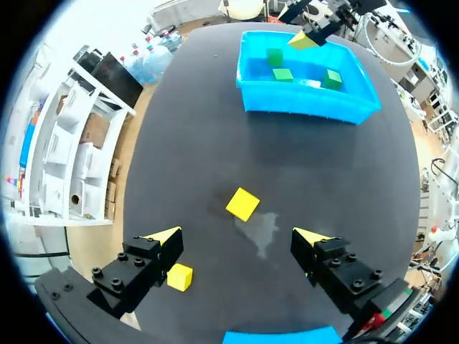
The yellow cube at x=242, y=203 has a width of 3 centimetres.
The vector from the yellow cube at x=242, y=203 to the green cube at x=332, y=82 has a length of 27 centimetres.
